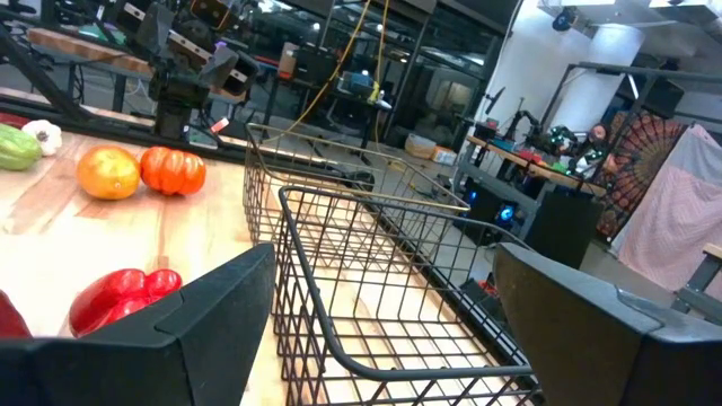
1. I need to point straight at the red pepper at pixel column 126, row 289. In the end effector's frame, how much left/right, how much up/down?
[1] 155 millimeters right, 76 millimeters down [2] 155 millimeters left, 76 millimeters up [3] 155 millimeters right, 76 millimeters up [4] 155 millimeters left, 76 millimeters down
4
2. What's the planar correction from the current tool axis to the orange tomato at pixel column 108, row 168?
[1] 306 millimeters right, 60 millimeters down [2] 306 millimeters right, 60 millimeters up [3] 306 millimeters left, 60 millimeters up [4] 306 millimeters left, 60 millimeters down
4
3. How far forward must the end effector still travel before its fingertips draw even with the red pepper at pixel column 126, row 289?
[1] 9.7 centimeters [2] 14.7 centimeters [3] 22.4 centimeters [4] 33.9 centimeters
1
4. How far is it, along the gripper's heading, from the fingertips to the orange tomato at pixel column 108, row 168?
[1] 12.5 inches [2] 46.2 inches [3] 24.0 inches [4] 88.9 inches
1
